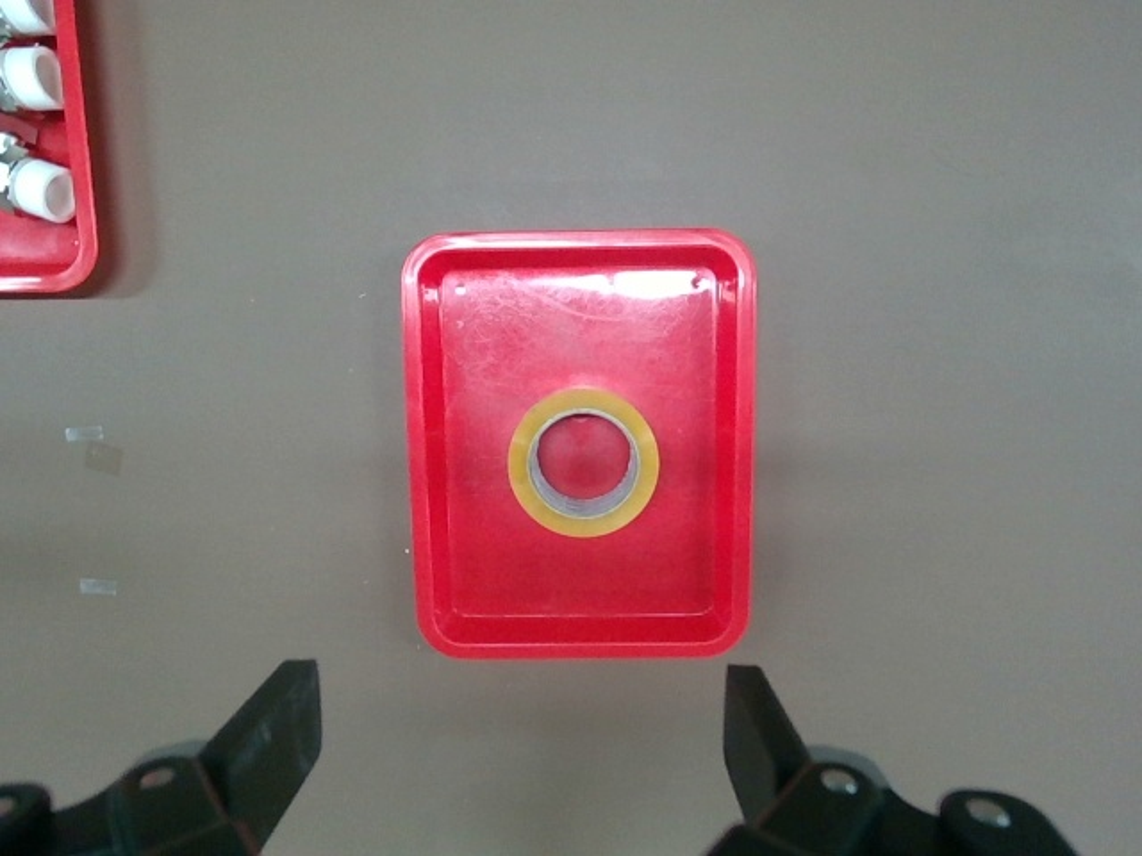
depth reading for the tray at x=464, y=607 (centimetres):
58
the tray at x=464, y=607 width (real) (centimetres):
27
